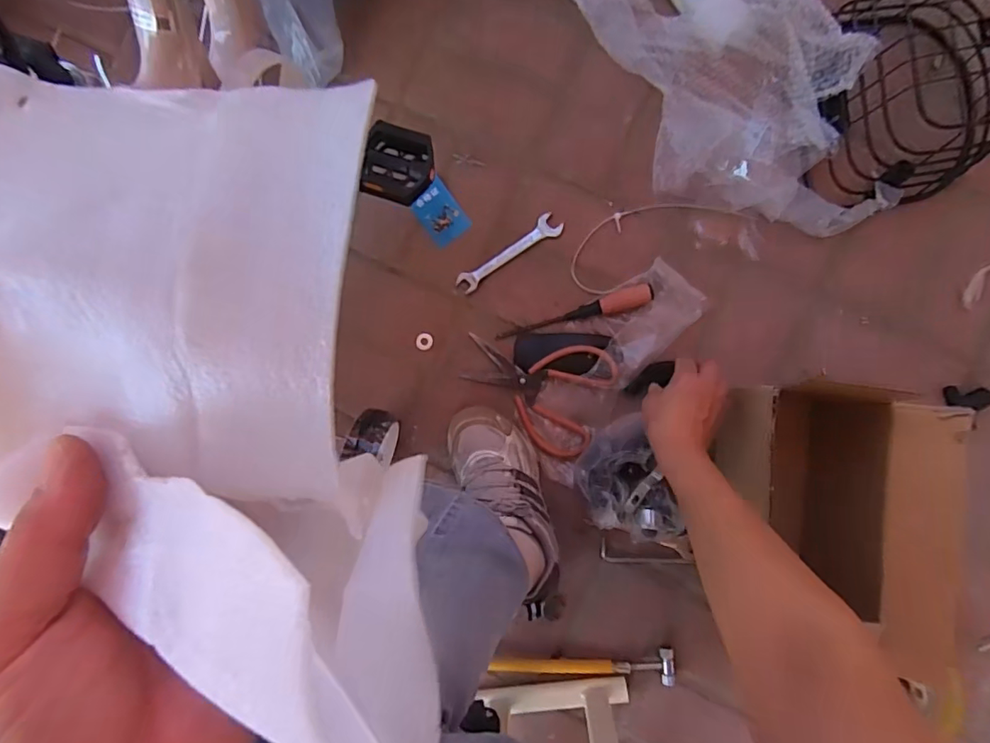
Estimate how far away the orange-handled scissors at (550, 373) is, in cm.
66.0
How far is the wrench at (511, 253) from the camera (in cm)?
67.8
